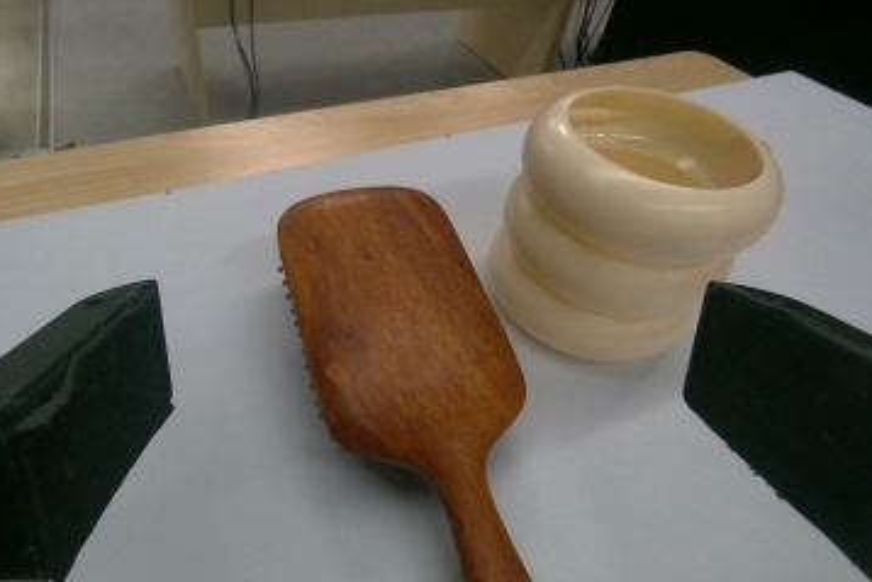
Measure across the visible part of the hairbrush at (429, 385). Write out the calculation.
Actual size ≈ 8.0 cm
Edges: (322, 418), (515, 360)
Apparent size = √((515 - 322)² + (418 - 360)²) = 202 px
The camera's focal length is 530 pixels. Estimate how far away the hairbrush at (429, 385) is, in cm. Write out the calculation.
Distance = focal length × actual size / apparent size = 530 × 8.0 / 202 = 21.0 cm
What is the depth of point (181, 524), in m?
0.196
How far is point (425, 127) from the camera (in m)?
0.433
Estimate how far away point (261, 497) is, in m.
0.205
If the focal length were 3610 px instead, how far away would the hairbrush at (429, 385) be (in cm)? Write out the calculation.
Distance = focal length × actual size / apparent size = 3610 × 8.0 / 202 = 143.0 cm
